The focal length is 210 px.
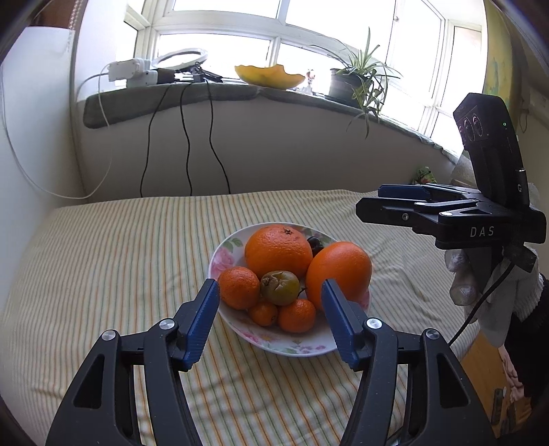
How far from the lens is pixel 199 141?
0.43m

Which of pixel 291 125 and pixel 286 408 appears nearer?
pixel 286 408

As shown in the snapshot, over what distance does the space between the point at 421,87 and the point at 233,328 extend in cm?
223.6

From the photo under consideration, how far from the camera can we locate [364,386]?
45 millimetres

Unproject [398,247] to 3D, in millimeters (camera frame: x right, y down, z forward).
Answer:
(237, 37, 339)

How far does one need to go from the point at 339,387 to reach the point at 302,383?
38mm

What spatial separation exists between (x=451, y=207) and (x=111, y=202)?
450mm

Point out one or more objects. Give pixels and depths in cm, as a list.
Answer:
- greenish fruit (279, 287): 17.1 cm

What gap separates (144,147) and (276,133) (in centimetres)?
31.9

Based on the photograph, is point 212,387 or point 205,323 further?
point 212,387

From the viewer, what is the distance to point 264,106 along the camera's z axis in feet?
1.42

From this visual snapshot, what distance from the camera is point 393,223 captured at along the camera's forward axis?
0.13m

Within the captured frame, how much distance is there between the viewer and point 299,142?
0.52 metres

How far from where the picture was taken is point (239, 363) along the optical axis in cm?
16.2

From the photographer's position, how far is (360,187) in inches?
27.28

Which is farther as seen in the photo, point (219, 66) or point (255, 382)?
point (219, 66)

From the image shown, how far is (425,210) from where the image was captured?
104 mm

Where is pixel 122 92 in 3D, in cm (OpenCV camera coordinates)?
(-32.5, -30.0, 30.5)
